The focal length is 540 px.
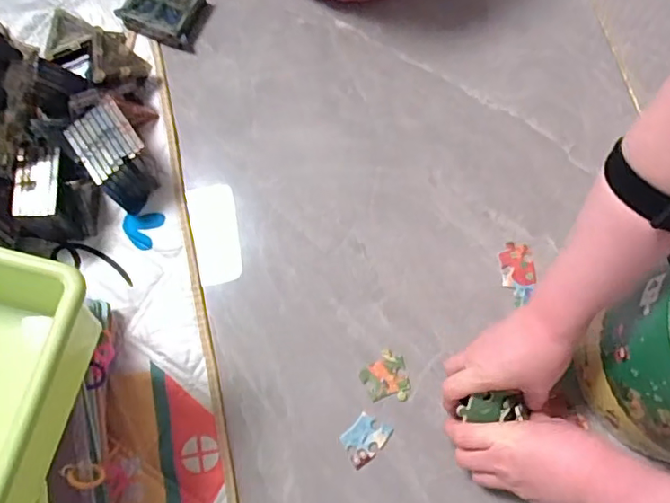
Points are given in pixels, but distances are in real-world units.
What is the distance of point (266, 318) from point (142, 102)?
0.940 feet

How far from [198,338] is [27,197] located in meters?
0.222

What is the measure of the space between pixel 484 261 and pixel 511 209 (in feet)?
0.218

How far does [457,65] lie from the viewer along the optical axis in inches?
25.29

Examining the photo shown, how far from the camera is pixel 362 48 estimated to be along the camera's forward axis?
65.7cm

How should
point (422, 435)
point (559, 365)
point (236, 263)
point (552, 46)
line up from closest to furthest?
point (559, 365) < point (422, 435) < point (236, 263) < point (552, 46)

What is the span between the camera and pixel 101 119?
542mm

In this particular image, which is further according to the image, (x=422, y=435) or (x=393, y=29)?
(x=393, y=29)

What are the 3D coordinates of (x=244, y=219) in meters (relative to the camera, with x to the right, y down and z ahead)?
(-0.098, -0.035, 0.592)

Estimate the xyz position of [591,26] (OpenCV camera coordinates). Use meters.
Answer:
(0.308, -0.271, 0.655)

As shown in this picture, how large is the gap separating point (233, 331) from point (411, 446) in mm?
210

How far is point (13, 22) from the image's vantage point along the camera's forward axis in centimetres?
66.0

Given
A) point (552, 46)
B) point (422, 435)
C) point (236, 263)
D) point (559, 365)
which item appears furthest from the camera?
point (552, 46)

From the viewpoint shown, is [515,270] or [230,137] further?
[230,137]

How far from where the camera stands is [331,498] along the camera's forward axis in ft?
1.663

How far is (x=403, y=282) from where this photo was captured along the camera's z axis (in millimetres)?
573

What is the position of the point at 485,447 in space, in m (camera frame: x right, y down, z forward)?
(0.127, 0.166, 0.460)

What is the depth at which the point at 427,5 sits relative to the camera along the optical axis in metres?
0.672

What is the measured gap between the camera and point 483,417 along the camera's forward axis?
1.614 ft

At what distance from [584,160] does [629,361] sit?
0.252m

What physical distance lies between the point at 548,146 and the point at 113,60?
490mm

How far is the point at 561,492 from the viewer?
423mm

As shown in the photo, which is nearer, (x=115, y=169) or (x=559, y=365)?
(x=559, y=365)
